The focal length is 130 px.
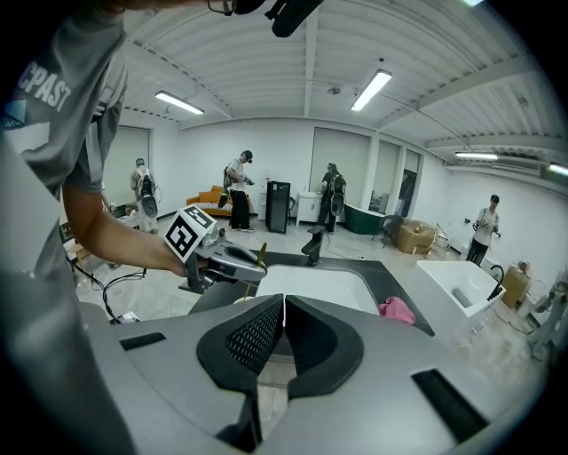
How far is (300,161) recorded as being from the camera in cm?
316.9

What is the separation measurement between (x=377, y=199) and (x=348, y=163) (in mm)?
1388

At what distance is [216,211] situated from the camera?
3.38 m

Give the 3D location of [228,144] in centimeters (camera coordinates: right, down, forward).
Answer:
(-149.4, -226.0, 312.4)

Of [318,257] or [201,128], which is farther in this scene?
[201,128]

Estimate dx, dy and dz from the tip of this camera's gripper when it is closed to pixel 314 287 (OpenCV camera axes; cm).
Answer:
(12.9, 18.4, 40.3)

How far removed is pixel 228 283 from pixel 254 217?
128.90 inches

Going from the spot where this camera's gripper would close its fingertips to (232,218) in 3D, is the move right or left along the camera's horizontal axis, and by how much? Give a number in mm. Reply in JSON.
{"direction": "left", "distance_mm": 1093}

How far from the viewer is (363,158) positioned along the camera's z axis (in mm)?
3041

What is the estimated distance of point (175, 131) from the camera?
9.301ft

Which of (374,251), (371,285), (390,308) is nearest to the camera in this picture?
(390,308)

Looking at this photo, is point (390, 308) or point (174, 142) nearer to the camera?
point (390, 308)

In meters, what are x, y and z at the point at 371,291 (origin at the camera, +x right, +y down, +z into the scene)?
(0.362, 0.259, 0.473)

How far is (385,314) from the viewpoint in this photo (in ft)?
1.08

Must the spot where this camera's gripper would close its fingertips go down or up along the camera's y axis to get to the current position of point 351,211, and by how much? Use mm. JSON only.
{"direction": "up", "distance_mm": 459}

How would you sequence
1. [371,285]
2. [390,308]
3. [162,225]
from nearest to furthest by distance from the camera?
[390,308], [371,285], [162,225]

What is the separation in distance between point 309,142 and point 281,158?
0.80m

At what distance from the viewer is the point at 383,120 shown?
218.3 centimetres

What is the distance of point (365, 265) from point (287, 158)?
3225 mm

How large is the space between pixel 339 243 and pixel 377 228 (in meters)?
1.24

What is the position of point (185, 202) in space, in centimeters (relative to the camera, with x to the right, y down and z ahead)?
(-317.0, -85.4, 374.7)

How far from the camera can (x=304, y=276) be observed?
0.56 meters

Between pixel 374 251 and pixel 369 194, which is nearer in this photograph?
pixel 374 251

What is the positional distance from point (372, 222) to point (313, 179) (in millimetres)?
1808

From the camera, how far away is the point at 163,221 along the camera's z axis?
2.94 m

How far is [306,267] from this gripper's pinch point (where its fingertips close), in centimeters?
52.5

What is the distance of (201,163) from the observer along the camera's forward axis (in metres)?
3.34
